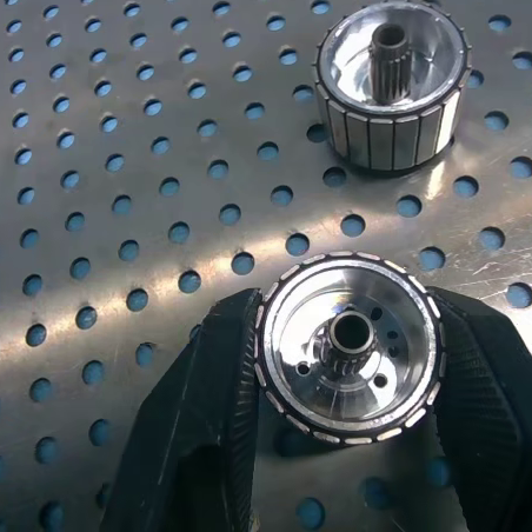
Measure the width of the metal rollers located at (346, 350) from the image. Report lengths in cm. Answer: 3.4 cm
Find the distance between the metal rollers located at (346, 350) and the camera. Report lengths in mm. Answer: 83 mm
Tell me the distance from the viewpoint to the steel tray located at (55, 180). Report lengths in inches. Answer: 5.9 in
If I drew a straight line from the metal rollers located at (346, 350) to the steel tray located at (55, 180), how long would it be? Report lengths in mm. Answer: 115 mm
